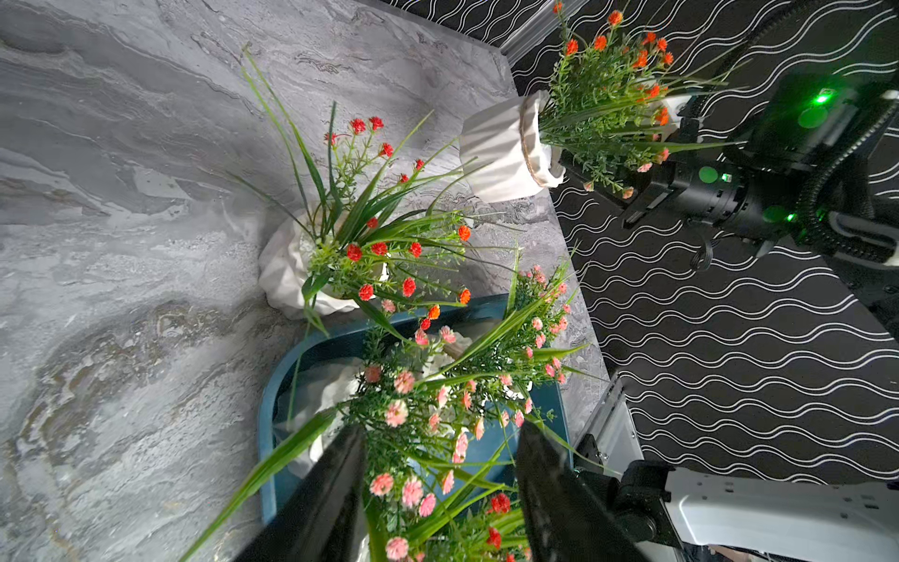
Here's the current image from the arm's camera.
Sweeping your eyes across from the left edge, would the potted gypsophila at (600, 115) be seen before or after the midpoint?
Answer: after
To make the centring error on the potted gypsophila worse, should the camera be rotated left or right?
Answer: left
